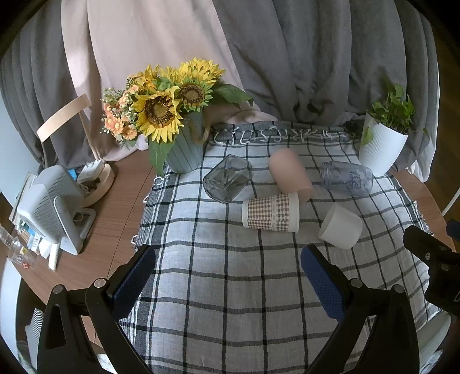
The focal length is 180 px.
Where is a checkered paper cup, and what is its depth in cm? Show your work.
Pixel: (277, 213)
Edge pixels: (241, 213), (299, 212)
Apparent size = sqrt((299 - 241)**2 + (213 - 212)**2) = 58 px
Real size ~ 9.3 cm
Depth = focal length * real size / apparent size = 180 * 9.3 / 58 = 28.9 cm
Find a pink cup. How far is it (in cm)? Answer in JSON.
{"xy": [288, 172], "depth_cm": 32.7}
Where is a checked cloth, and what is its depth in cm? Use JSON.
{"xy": [227, 300], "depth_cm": 23.4}
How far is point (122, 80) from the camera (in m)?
0.351
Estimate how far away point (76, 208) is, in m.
0.312
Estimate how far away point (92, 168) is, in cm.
43.8
